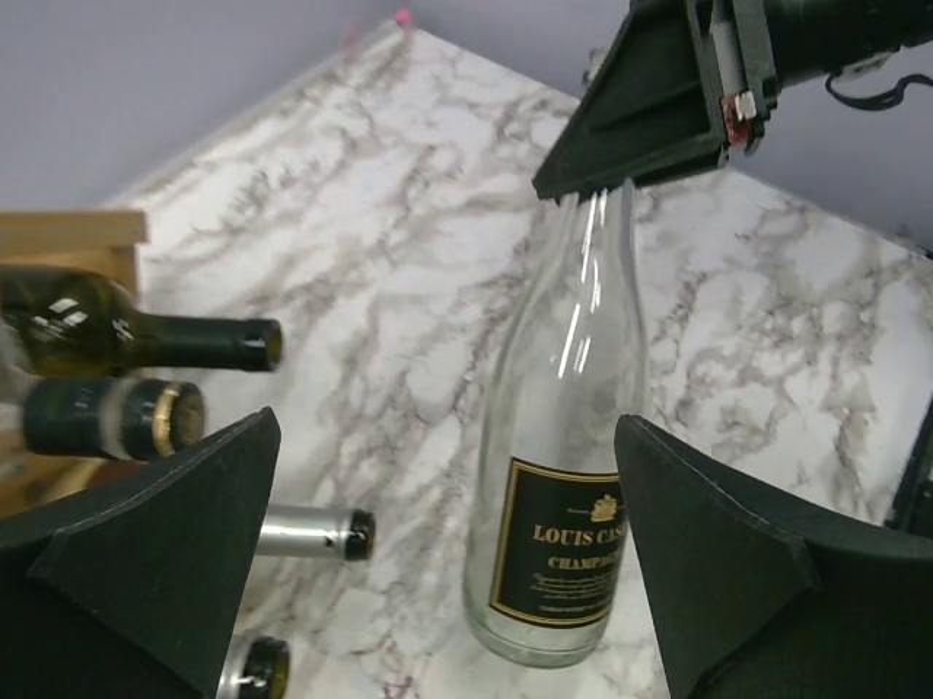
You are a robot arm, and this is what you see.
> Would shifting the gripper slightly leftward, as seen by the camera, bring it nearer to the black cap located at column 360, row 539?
yes
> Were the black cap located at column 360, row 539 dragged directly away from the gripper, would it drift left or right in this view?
left
